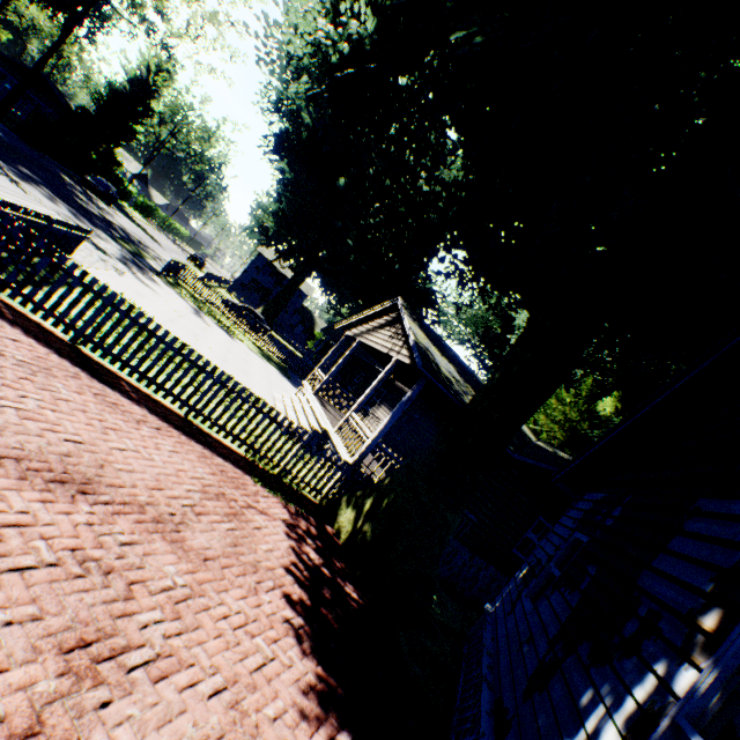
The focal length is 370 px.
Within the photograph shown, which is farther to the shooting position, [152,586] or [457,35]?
[457,35]

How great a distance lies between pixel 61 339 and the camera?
7.00 m

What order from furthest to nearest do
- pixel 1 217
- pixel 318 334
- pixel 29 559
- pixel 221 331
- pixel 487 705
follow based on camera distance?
pixel 318 334 → pixel 221 331 → pixel 1 217 → pixel 487 705 → pixel 29 559

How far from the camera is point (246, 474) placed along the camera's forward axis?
7.82 meters

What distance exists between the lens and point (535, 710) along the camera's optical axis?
146 inches

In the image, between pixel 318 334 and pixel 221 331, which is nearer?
pixel 221 331

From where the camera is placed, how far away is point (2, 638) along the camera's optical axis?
2666 millimetres

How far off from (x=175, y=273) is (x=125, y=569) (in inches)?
986

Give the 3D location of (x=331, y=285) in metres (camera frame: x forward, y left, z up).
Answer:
(47.69, 4.99, 10.95)

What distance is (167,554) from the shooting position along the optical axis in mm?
4426

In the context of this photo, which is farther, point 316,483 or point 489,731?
point 316,483

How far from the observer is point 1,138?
74.9 ft

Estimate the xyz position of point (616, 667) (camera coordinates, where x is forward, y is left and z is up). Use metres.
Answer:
(3.10, -2.07, -2.49)

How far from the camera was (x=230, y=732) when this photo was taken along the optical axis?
3246mm

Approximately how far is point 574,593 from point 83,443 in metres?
6.90

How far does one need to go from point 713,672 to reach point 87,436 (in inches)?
267

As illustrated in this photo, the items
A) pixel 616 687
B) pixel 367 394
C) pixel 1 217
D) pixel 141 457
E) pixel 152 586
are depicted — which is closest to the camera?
pixel 616 687

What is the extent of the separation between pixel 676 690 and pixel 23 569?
502 cm

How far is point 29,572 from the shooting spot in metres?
3.16

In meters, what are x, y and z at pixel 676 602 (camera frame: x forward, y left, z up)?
(3.02, -2.51, -1.90)

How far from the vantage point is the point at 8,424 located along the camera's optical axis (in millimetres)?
4352

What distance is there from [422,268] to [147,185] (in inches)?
3334

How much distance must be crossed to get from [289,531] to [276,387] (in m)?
12.3
